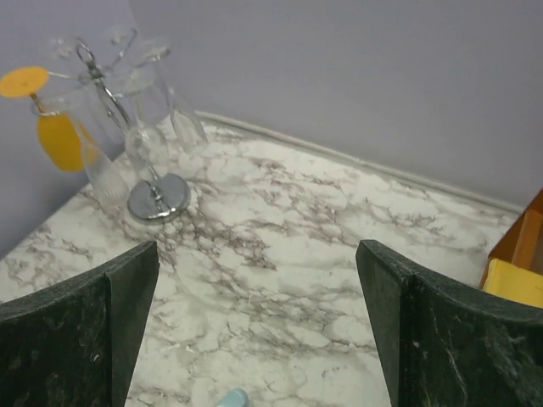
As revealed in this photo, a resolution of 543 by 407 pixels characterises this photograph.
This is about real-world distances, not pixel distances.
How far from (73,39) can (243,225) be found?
1.525ft

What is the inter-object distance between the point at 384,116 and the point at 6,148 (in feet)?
2.631

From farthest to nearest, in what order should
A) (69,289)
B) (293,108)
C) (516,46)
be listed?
(293,108) > (516,46) > (69,289)

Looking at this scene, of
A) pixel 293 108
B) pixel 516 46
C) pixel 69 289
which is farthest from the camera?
pixel 293 108

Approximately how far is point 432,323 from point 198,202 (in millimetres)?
722

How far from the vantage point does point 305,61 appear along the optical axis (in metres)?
0.715

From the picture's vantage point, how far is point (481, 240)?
25.69 inches

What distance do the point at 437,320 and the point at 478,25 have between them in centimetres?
60.4

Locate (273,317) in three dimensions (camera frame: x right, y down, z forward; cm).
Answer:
(0.1, 19.9, 59.0)

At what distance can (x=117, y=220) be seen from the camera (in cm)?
75.9

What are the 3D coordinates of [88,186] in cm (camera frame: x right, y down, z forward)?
(-46.6, -4.8, 83.8)

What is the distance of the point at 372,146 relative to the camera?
789mm

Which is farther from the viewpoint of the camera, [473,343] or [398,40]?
[398,40]

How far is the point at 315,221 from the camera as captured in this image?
0.714 m

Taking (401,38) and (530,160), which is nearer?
(401,38)

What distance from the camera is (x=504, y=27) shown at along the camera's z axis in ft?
1.647

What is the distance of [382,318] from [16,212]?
88.1cm

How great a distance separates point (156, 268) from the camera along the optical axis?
0.147 m

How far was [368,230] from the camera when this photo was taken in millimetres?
689

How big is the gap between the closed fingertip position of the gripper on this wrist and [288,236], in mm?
550

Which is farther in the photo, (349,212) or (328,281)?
(349,212)

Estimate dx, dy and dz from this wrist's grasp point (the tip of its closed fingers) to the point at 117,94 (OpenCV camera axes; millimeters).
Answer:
(-212, -174, 317)

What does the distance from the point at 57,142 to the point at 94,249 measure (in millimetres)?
249

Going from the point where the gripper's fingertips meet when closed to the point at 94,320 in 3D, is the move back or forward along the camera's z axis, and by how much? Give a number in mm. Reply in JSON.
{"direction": "back", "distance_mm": 55}

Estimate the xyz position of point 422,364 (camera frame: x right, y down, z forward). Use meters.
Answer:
(0.040, 0.043, 0.088)

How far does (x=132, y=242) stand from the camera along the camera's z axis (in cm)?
71.8

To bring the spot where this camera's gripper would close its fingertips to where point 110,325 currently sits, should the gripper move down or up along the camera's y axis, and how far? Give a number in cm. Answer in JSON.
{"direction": "down", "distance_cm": 1.9}
